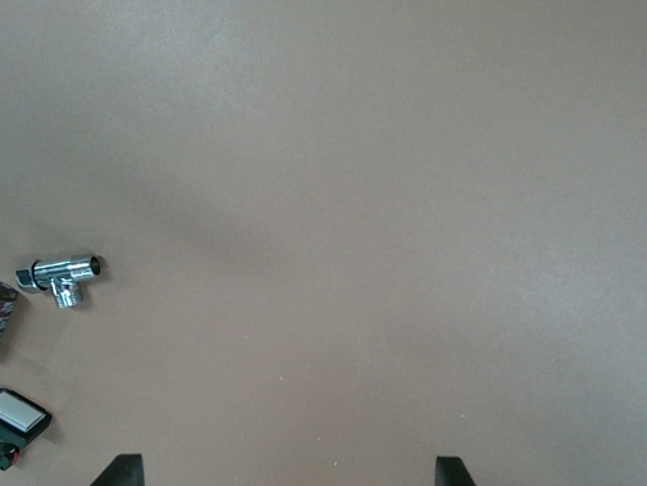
I'm aiming for the chrome fitting at [62, 277]: left or right from here? Answer: Left.
What distance along the pointing axis separates the jaws from the chrome fitting at [62, 277] in centimetres? Answer: Approx. 21.3cm.
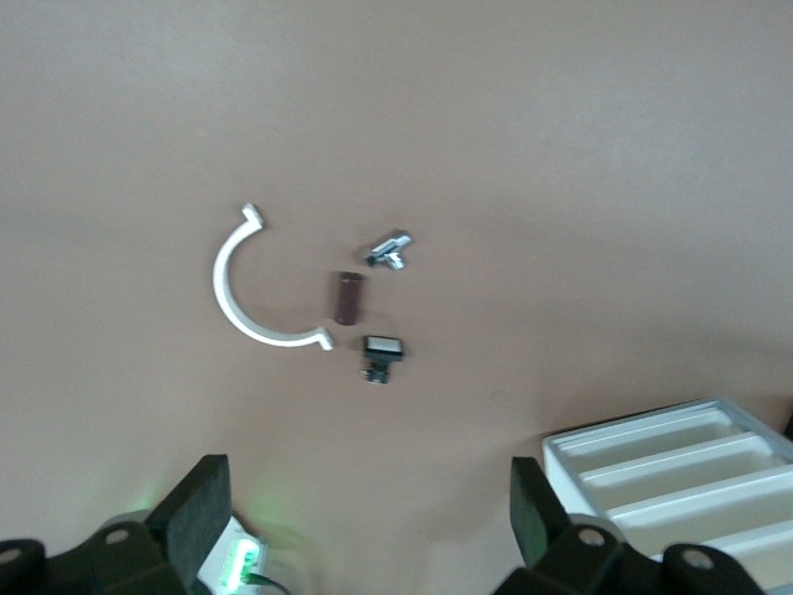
I'm aiming for the brown cylinder at [351, 282]: left or right from here? Answer: Left.
What distance along the pointing axis separates the jaws from the brown cylinder at [351, 282] in centimetres? Answer: Approx. 41.5cm.
